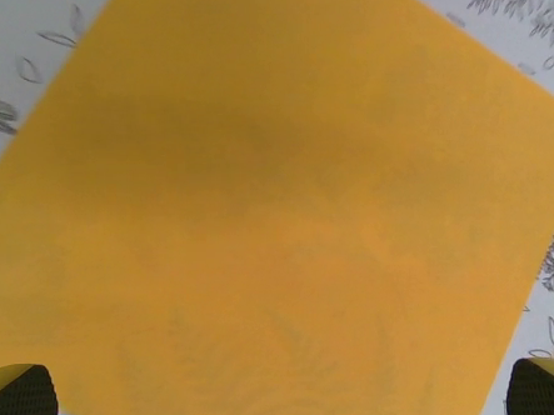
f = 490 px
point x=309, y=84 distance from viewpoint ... 175 mm
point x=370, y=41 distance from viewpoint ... 182 mm
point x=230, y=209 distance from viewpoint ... 164 mm
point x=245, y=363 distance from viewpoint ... 162 mm
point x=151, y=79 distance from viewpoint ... 161 mm
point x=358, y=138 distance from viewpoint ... 178 mm
